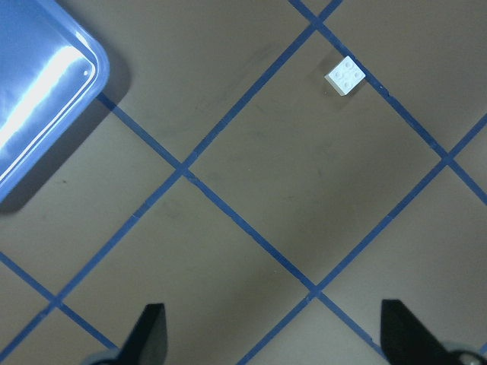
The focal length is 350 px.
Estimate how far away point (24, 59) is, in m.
0.413
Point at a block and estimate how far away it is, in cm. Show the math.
Location: (345, 76)
Edges: (335, 66), (354, 86)
Size in the image = √((354 − 335)² + (86 − 66)²) = 28 px
Actual size ≈ 3.2 cm
Distance = focal length × actual size / size in the image = 350 × 3.2 / 28 = 40.0 cm
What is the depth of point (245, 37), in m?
0.419
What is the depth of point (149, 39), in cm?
41.6
